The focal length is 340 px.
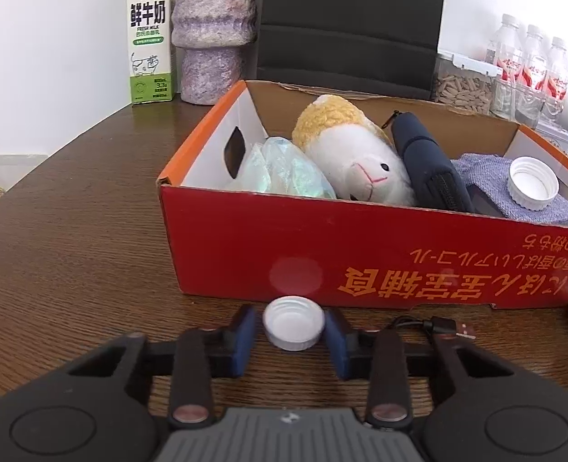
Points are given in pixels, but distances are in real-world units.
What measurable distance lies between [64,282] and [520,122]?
581 mm

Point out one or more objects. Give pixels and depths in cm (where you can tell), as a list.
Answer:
- dark wood bench [44,254]: 20.3 cm
- white-and-yellow plush sheep [358,154]: 20.4 cm
- black USB cable [435,327]
- crinkled pale-green plastic bag [290,172]: 16.2 cm
- big white ribbed screw cap [533,183]: 19.5 cm
- blue-grey woven cloth [490,172]: 23.5 cm

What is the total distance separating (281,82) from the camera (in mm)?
457

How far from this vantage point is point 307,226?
146mm

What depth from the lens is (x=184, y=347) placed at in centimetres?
8.6

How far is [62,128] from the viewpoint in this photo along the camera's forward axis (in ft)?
2.144

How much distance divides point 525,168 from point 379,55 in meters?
0.296

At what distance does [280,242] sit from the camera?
15.3 centimetres

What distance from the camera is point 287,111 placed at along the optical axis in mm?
340

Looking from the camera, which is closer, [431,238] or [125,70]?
[431,238]

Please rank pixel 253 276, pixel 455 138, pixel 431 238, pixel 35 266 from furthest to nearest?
pixel 455 138 > pixel 35 266 > pixel 253 276 > pixel 431 238

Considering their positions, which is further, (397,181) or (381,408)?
(397,181)

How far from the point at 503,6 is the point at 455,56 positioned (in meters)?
0.210

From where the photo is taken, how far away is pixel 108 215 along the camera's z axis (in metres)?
0.245

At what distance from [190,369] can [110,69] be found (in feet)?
2.273

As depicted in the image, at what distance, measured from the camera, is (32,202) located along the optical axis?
10.15 inches

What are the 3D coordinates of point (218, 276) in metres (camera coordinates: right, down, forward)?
(-0.034, 0.023, 0.172)

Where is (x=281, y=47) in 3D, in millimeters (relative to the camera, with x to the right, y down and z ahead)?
(-5, -260, 432)
